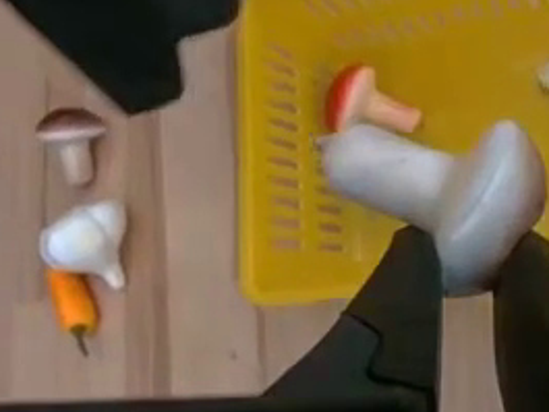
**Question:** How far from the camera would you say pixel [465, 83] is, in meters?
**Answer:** Its depth is about 0.248 m.

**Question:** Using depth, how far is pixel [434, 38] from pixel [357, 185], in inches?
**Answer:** They're about 6.2 in apart.

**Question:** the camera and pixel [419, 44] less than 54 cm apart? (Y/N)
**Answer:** Y

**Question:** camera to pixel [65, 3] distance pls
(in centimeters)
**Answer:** Maybe 11.7 cm.

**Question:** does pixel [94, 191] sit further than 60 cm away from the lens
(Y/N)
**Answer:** N

